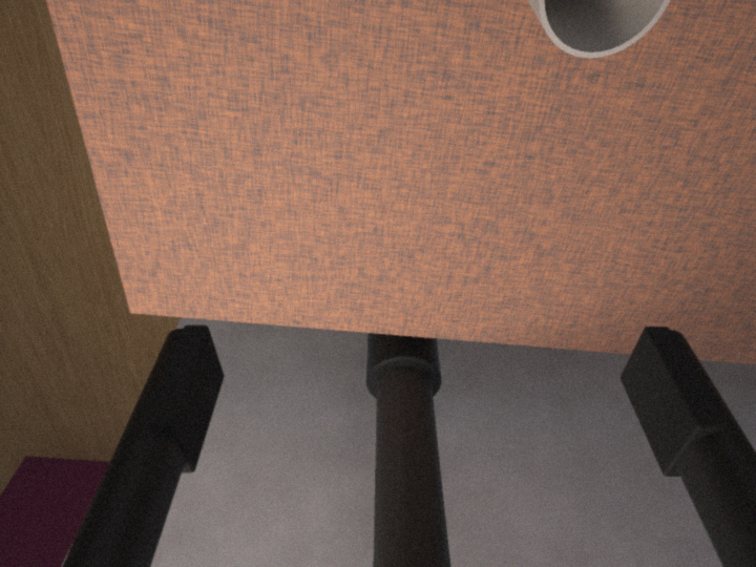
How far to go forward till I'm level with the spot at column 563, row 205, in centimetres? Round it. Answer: 31 cm
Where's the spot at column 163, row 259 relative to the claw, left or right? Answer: Left
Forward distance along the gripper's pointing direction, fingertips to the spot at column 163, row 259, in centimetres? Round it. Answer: 31 cm
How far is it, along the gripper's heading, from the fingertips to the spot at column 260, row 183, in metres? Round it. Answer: 0.31 m
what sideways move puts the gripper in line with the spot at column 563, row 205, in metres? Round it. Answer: 0.16 m right
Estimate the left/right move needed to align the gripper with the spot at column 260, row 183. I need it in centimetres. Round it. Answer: 12 cm left
